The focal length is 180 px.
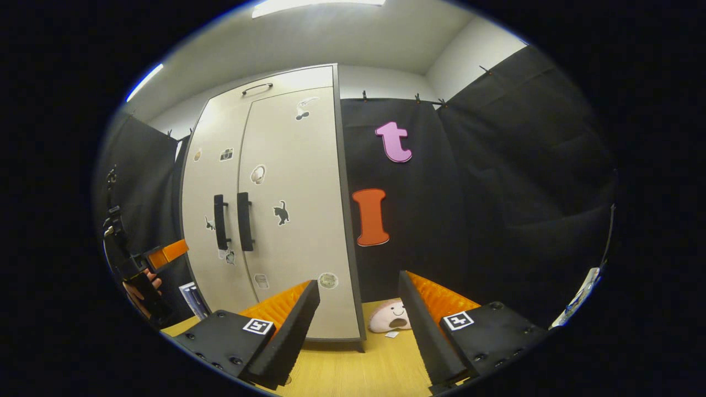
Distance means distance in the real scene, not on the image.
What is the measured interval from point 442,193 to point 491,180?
0.297 m

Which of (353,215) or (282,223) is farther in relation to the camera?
(353,215)

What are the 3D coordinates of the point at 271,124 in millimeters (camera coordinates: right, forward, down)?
(-215, 381, -232)

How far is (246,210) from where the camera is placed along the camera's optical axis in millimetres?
315

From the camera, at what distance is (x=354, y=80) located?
1.354 meters

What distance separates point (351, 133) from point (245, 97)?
1.970 feet

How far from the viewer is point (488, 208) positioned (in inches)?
28.78

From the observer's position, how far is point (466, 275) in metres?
0.864

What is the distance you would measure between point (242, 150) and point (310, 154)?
0.621 feet

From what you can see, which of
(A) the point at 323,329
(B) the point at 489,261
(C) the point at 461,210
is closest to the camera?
(A) the point at 323,329

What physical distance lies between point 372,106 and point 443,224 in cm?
89.3

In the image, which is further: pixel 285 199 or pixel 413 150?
pixel 413 150

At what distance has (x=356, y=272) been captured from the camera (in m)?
0.369

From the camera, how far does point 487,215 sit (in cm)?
73.7

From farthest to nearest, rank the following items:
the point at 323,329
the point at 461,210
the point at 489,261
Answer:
the point at 461,210 > the point at 489,261 > the point at 323,329

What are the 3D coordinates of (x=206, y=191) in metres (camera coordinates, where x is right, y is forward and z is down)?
(-0.409, 0.362, -0.035)

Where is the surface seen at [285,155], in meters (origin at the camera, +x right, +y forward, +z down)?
(-0.157, 0.375, -0.124)

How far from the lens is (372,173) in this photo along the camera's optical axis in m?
0.885

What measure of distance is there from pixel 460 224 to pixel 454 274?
1.163 feet

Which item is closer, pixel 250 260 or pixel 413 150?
pixel 250 260

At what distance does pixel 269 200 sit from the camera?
36.4 centimetres

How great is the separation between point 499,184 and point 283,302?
3.211 feet

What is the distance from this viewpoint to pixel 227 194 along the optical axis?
0.363 meters
